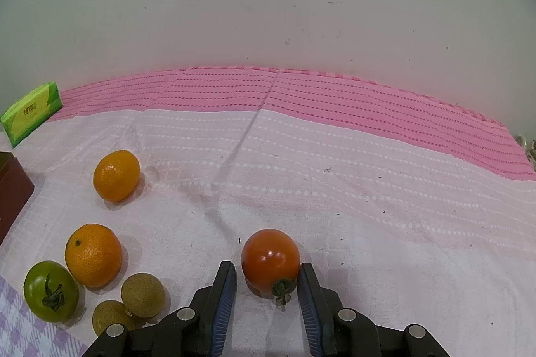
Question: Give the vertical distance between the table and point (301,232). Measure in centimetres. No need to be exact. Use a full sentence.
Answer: Measured up from the table, point (301,232) is at 0 centimetres.

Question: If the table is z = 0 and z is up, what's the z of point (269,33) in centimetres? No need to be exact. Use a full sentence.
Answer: Point (269,33) is 6 centimetres above the table.

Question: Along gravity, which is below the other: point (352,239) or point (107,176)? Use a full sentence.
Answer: Of point (352,239) and point (107,176), point (352,239) is lower.

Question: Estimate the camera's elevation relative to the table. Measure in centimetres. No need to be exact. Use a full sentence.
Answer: The lens's height over the table is 12 centimetres.

